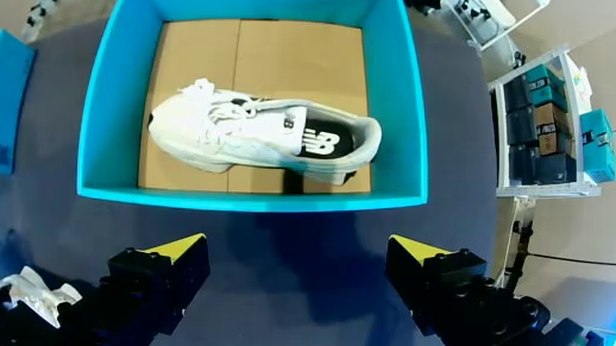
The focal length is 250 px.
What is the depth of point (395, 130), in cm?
29.8
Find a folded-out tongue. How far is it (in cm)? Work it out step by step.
Pixel: (280, 129)
Edges: (244, 123), (302, 131)
Span in pixels = √((302 - 244)² + (131 - 123)²) = 59 px
Physical span ≈ 6.3 cm
Distance = focal length × physical span / span in pixels = 250 × 6.3 / 59 = 26.7 cm
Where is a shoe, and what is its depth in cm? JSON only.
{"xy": [212, 129], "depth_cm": 26.4}
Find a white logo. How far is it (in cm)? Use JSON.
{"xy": [322, 142], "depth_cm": 32.1}
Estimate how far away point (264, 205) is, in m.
0.212
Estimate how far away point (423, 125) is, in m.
0.245
